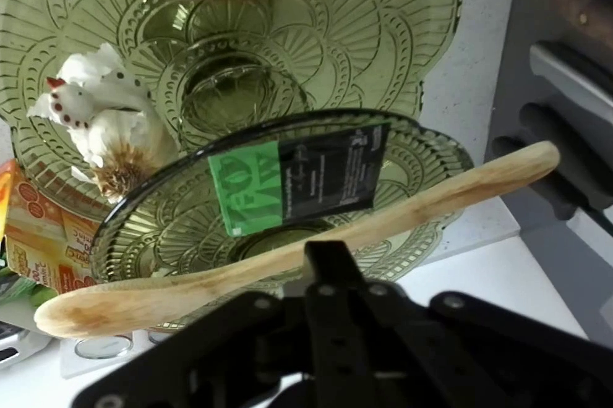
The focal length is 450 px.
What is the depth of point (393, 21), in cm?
29.4
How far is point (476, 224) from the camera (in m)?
0.584
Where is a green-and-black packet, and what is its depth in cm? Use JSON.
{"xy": [299, 180], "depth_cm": 20.2}
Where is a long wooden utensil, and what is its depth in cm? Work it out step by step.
Location: (268, 264)
Edge pixels: (43, 331), (554, 168)
Size in the image = sqrt((554 - 43)^2 + (331 - 168)^2) = 536 px
Physical size: about 29.1 cm
Depth = focal length * physical size / size in the image = 450 * 29.1 / 536 = 24.4 cm
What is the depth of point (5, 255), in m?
0.392
